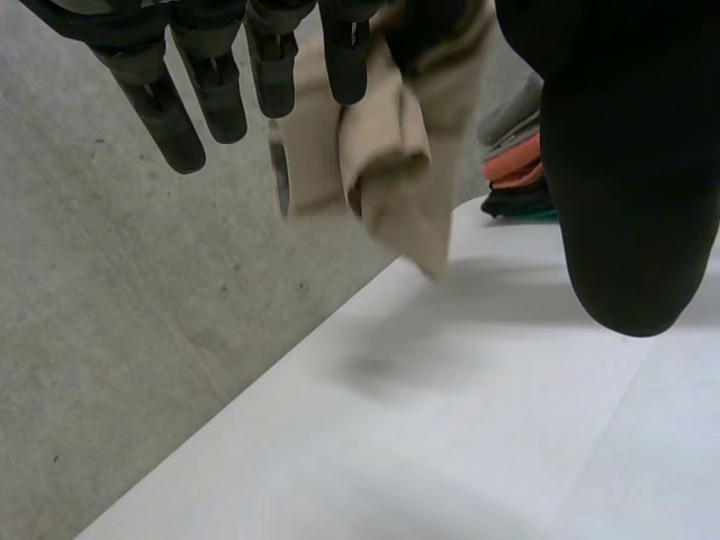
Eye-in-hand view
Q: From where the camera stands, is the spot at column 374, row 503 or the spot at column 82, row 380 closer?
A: spot at column 374, row 503
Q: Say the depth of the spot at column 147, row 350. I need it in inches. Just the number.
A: 25.2
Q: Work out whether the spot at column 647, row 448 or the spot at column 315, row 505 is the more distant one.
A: spot at column 315, row 505
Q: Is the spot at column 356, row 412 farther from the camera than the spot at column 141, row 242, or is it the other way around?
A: spot at column 141, row 242
